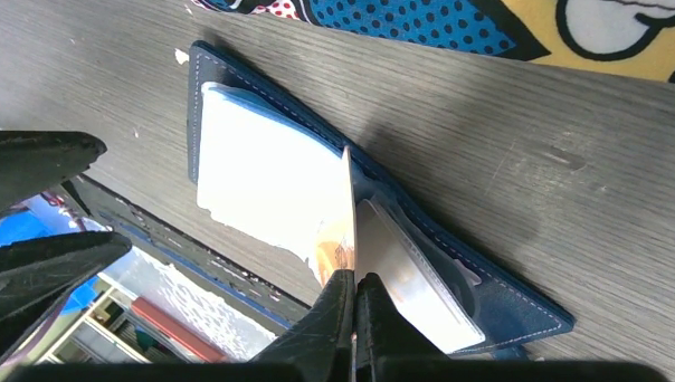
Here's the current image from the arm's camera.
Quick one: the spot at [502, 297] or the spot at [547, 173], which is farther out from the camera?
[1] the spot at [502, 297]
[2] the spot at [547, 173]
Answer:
[1] the spot at [502, 297]
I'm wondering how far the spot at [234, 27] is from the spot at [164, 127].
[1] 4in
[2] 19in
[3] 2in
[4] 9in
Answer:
[1] 4in
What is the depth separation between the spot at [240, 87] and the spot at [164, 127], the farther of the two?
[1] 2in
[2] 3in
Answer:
[2] 3in
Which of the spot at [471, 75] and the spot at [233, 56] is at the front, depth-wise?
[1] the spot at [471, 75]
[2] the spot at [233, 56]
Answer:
[1] the spot at [471, 75]
